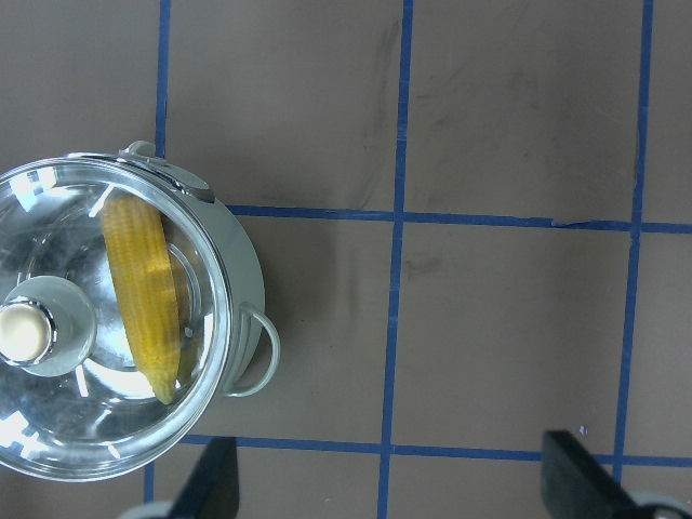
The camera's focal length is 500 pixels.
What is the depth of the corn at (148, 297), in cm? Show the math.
Actual span ≈ 4.8 cm
Edge pixels: (118, 304), (176, 292)
Apparent span = √((176 − 118)² + (304 − 292)²) = 59 px
Depth = focal length × actual span ÷ apparent span = 500 × 4.8 ÷ 59 = 40.7 cm
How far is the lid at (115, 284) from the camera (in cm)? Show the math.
Actual span ≈ 24.7 cm
Edge pixels: (115, 158), (115, 475)
Apparent span = 475 − 158 = 317 px
Depth = focal length × actual span ÷ apparent span = 500 × 24.7 ÷ 317 = 39.0 cm
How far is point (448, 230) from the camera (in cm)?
50.2
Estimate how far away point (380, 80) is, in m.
0.50
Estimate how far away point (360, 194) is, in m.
0.50
